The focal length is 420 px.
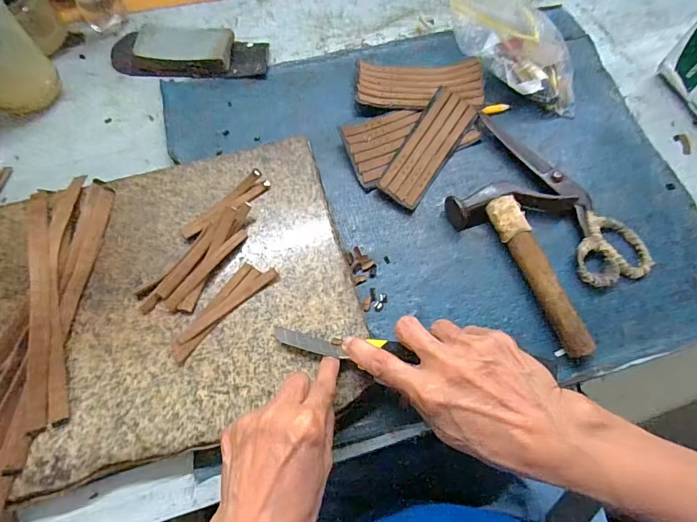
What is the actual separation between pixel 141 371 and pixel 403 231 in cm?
26.0

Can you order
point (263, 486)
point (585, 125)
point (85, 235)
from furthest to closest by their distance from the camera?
point (585, 125) → point (85, 235) → point (263, 486)

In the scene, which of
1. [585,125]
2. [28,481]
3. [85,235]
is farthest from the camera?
[585,125]

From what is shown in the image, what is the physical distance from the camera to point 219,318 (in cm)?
34.9

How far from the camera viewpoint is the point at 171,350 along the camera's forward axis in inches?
13.42

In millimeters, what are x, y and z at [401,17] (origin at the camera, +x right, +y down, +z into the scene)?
(64, -294, 504)

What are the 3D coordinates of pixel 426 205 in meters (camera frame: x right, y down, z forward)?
(0.078, -0.055, 0.418)

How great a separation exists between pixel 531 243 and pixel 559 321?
7.2 centimetres

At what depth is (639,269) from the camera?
38.3 cm

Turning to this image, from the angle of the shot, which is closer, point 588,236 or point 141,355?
point 141,355

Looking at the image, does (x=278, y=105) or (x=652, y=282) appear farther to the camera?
(x=278, y=105)

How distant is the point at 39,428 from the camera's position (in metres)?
0.315

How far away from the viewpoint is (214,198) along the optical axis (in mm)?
390

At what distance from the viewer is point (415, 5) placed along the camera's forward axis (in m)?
0.513

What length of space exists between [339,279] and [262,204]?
10.3 centimetres

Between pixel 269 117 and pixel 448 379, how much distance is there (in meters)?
0.334

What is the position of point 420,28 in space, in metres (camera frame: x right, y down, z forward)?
(0.085, -0.278, 0.500)

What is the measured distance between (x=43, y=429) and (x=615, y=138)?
584 mm

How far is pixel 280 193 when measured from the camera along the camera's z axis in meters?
0.393

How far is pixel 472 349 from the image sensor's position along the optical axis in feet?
0.894

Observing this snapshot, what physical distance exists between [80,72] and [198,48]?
0.138 m

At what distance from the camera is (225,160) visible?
1.323 feet

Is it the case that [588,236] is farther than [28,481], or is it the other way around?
[588,236]
